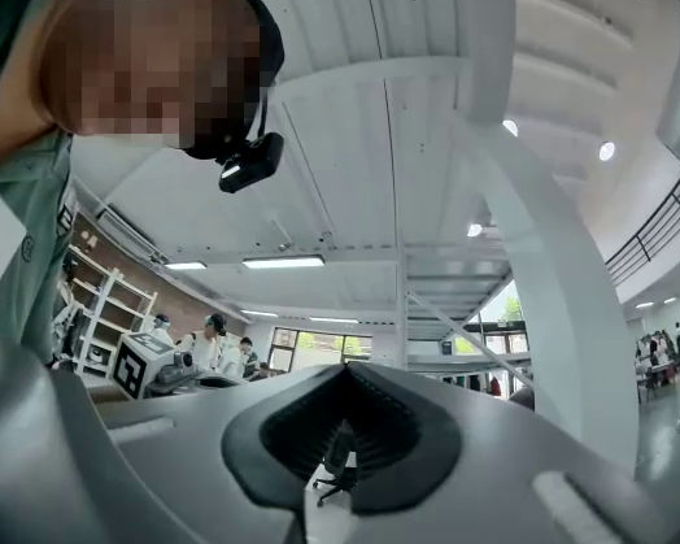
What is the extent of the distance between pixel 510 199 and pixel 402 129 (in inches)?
40.57

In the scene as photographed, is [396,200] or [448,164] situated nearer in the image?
[448,164]

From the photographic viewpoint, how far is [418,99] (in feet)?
3.282

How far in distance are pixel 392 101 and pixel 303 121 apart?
67.3 cm

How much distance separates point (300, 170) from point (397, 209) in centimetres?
108.7

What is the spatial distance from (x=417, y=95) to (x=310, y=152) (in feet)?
3.116

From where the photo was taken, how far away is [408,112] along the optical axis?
110.2 centimetres

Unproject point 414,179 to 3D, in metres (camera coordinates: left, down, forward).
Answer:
(-0.682, -0.853, 1.639)

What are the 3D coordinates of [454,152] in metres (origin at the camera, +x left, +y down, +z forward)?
(-0.913, -0.964, 1.287)

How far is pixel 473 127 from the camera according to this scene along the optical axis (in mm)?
796

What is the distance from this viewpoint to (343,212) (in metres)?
2.203

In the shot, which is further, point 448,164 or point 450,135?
point 448,164

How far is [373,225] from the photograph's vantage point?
2345mm

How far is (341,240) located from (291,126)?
1.628 metres

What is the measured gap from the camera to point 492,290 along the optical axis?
1.018 m

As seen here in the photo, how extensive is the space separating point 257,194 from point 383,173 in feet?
4.525

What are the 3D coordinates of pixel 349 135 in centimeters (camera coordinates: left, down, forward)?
(-6.7, -106.6, 135.3)

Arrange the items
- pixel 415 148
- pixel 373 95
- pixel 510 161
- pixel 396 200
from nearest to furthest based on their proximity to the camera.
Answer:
pixel 510 161
pixel 373 95
pixel 415 148
pixel 396 200

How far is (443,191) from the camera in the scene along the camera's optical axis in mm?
1694

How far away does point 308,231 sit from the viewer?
263.2cm

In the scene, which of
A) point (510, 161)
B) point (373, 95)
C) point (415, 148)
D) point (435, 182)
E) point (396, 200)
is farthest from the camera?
point (396, 200)

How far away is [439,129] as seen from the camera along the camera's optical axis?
1159 mm

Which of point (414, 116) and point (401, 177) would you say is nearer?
point (414, 116)
